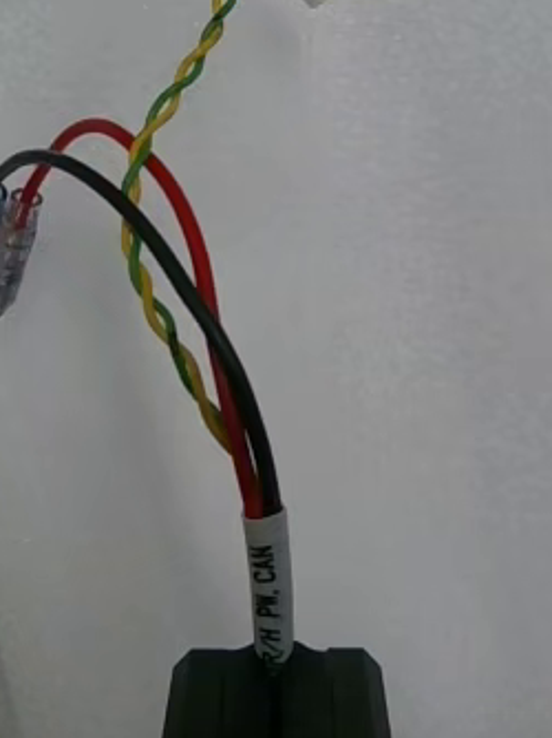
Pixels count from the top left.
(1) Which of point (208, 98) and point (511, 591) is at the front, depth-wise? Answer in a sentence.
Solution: Point (208, 98) is nearer.
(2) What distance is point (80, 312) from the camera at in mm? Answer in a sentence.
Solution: Point (80, 312) sits about 161 mm away.
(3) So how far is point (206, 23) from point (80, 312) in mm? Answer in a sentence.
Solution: I'd say 57 mm.
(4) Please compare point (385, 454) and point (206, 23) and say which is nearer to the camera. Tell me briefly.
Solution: Point (206, 23), by the look of it.
